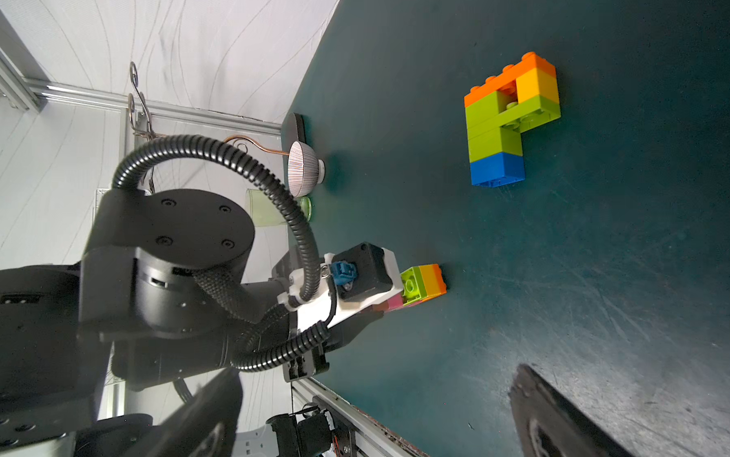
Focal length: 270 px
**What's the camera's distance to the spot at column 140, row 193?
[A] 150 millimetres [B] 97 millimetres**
A

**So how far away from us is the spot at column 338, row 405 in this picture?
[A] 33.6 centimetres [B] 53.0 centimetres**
B

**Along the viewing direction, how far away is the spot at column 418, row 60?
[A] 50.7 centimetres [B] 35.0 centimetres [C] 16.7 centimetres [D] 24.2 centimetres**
B

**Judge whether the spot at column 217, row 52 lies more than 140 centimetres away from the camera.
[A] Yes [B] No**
B

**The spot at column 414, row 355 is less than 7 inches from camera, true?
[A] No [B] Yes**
A

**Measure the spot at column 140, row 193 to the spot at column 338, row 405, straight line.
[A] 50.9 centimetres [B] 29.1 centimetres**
A

